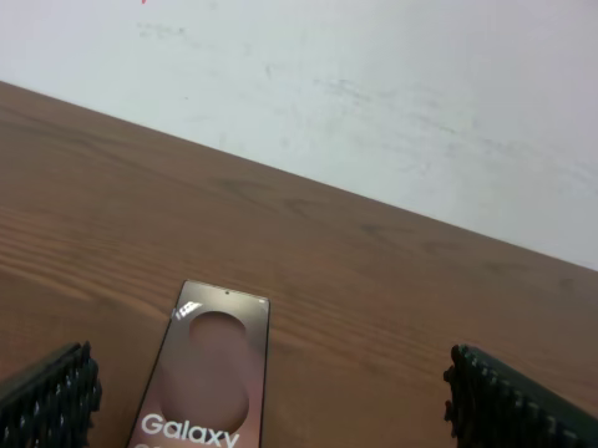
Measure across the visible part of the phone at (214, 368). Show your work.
True span: about 7.7 cm
Edges: (156, 364), (264, 372)
Span in the image = sqrt((264 - 156)^2 + (372 - 364)^2) = 108 px
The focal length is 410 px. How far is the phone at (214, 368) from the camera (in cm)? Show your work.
Distance = focal length * true span / span in the image = 410 * 7.7 / 108 = 29.2 cm
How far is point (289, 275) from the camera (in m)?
0.41
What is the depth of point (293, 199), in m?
0.55
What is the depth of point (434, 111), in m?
0.58
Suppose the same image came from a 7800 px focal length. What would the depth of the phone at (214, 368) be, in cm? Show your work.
Distance = focal length * true span / span in the image = 7800 * 7.7 / 108 = 556.1 cm
